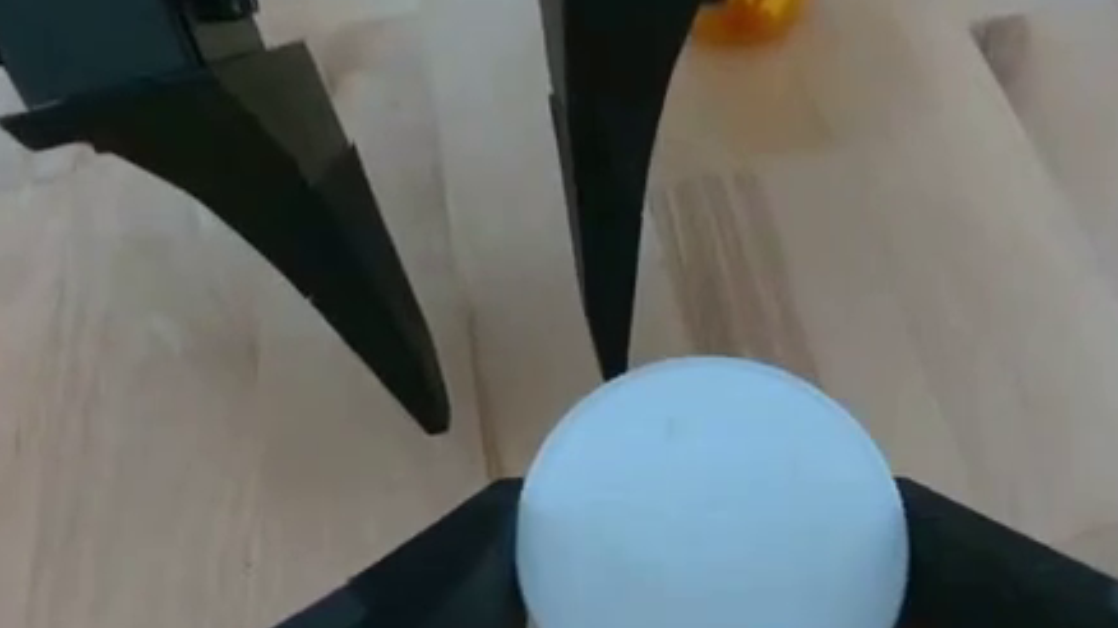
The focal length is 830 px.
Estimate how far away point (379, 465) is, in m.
0.168
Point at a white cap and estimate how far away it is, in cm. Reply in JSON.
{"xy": [713, 537], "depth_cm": 9.3}
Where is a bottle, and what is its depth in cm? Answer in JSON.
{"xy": [754, 19], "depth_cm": 20.9}
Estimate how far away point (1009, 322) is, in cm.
17.4
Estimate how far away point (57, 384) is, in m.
0.181
